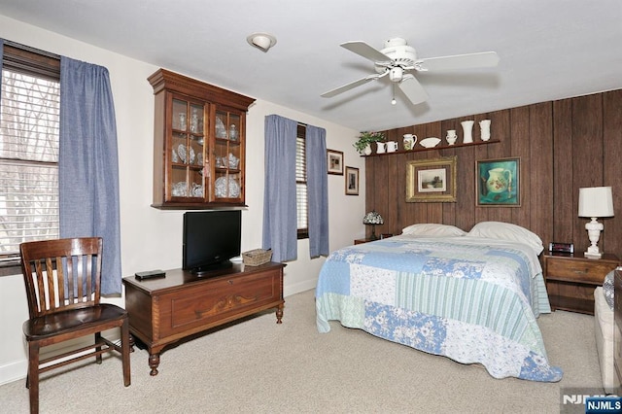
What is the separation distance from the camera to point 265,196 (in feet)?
13.5

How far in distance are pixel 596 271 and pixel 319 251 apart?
3259mm

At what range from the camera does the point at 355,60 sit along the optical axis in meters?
2.91

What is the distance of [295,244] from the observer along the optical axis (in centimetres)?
441

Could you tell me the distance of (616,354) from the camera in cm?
195

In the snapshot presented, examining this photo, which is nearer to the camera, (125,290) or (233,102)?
(125,290)

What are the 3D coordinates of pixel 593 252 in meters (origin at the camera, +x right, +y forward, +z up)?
(3.19, 3.60, -0.51)

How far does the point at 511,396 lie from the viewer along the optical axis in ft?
6.83

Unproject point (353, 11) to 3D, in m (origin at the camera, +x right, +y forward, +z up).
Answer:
(0.29, 2.17, 1.33)

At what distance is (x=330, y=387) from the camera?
2.21 meters

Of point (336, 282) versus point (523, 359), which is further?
point (336, 282)

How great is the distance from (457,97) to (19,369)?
4.96m

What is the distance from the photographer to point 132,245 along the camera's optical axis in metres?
2.93

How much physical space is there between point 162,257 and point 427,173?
4.05 metres

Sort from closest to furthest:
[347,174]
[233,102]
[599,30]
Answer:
1. [599,30]
2. [233,102]
3. [347,174]

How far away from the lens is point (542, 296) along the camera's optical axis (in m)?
3.60

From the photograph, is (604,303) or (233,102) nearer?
(604,303)

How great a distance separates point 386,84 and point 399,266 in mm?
1977

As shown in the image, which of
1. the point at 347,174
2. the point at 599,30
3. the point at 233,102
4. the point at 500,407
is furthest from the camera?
the point at 347,174

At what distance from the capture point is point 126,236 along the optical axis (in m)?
2.89

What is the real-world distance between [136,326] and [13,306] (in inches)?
33.0

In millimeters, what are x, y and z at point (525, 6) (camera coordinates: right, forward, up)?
(1423, 2117, 1333)

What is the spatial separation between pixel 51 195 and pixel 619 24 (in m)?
4.48
